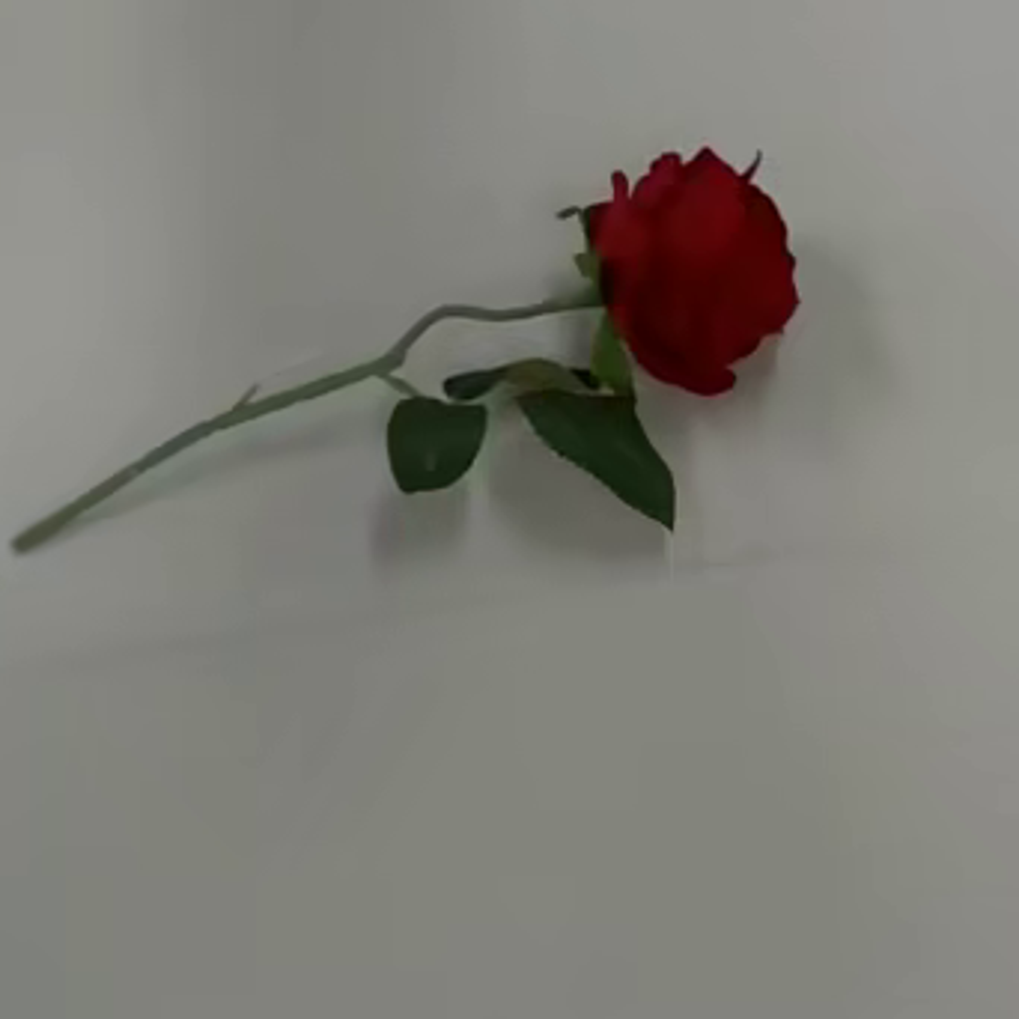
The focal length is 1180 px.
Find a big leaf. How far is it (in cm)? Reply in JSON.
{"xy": [606, 439], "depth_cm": 38.3}
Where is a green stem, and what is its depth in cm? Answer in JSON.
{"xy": [397, 353], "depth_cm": 44.8}
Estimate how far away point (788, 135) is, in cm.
45.0
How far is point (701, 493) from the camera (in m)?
0.402
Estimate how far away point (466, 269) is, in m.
0.457
